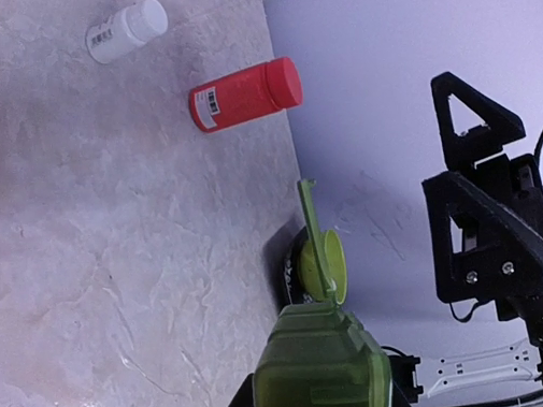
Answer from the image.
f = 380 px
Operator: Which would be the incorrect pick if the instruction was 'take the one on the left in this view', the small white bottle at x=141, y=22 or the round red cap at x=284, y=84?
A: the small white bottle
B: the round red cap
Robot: B
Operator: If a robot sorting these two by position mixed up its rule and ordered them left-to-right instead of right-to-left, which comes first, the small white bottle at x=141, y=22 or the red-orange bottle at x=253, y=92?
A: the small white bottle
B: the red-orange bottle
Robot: A
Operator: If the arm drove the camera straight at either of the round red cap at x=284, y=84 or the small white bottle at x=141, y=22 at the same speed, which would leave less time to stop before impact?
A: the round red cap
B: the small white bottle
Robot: B
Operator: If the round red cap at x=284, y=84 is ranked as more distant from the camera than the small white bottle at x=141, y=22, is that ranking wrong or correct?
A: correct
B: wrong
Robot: A
